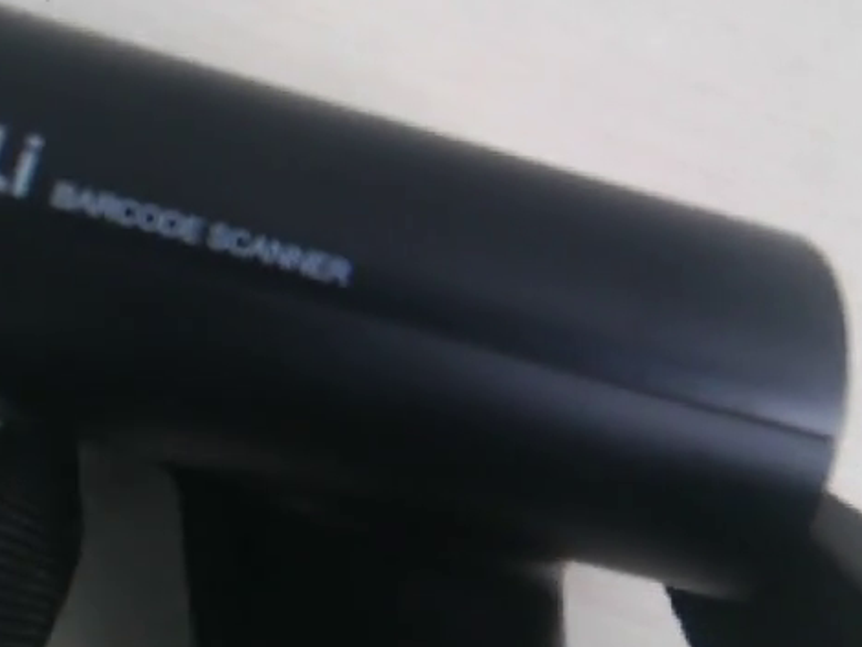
1. Work out how the tool tip must move in its own frame to touch the barcode scanner at (x=461, y=350). Use a full sentence.
For the jaws to reach the barcode scanner at (x=461, y=350), they need to travel 1 cm to the right, 3 cm up and 3 cm back.
